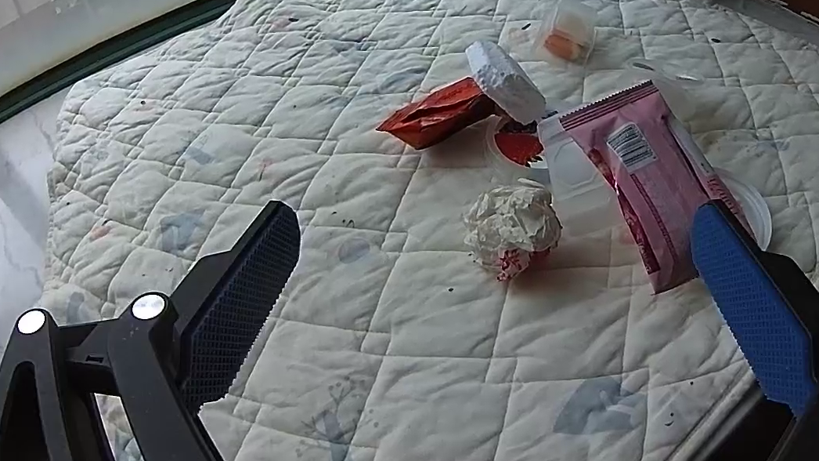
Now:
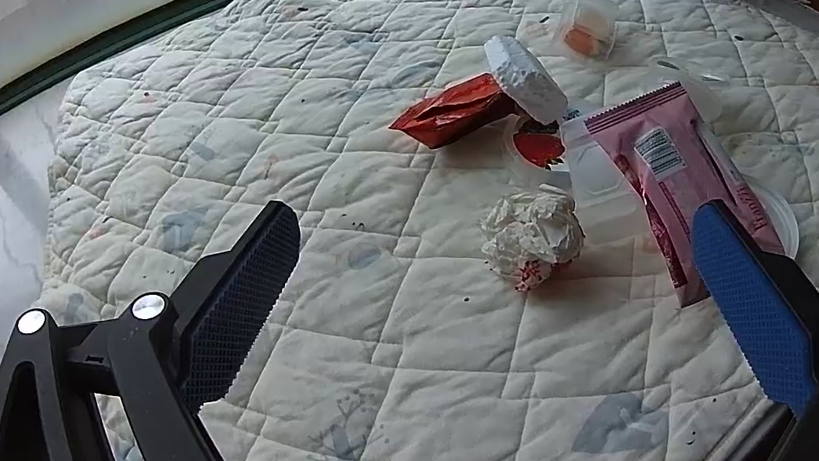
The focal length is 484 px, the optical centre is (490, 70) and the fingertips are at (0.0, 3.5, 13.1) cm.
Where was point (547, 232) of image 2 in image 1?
[525, 222]
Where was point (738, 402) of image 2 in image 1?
[715, 385]
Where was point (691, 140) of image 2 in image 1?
[662, 135]
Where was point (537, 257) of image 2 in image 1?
[516, 246]
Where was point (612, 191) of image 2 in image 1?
[587, 184]
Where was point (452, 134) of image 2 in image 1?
[436, 135]
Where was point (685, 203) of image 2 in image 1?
[656, 193]
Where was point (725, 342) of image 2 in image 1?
[701, 328]
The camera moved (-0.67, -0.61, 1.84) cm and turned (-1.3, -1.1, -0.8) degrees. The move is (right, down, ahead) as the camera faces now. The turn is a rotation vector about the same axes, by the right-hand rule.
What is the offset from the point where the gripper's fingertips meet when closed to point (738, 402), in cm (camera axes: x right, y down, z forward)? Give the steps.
Same point in image 1: (715, 385)
Lens distortion: too large to triangulate
Estimated depth ~ 19.3 cm
Right of the camera ~ 13.7 cm
Down from the camera ~ 18.3 cm
Offset = (right, down, depth) - fingertips = (13.7, 18.3, 19.3) - (0.0, 3.5, 13.1) = (13.7, 14.8, 6.2) cm
If I closed now, would that point be between the fingertips? no
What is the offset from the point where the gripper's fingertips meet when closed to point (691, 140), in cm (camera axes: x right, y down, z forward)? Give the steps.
Same point in image 1: (662, 135)
Lens distortion: too large to triangulate
Estimated depth ~ 27.1 cm
Right of the camera ~ 12.1 cm
Down from the camera ~ 4.2 cm
Offset = (right, down, depth) - fingertips = (12.1, 4.2, 27.1) - (0.0, 3.5, 13.1) = (12.1, 0.7, 14.0) cm
If I closed now, would that point be between the fingertips? no
